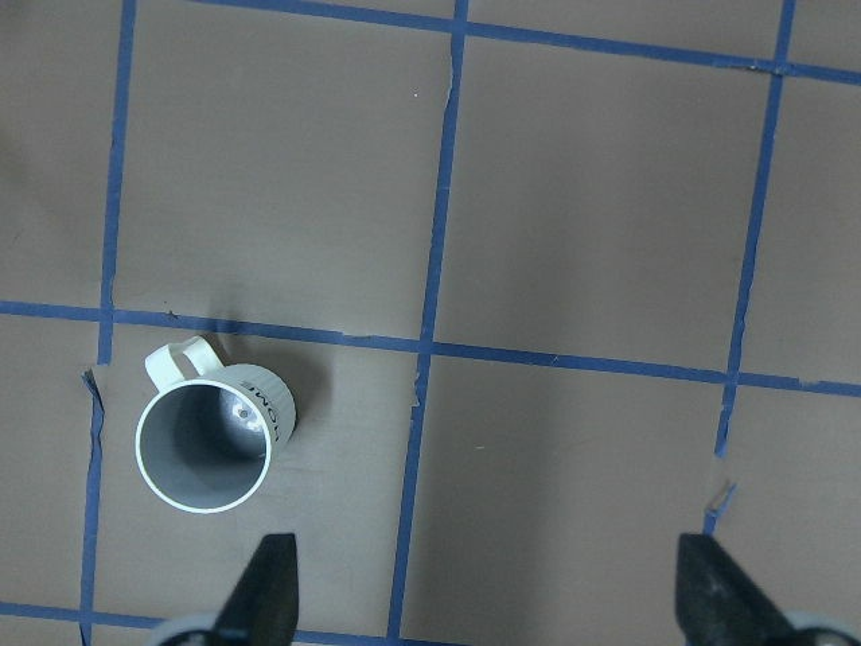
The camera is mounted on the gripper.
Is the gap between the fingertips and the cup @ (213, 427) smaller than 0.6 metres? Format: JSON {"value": true}
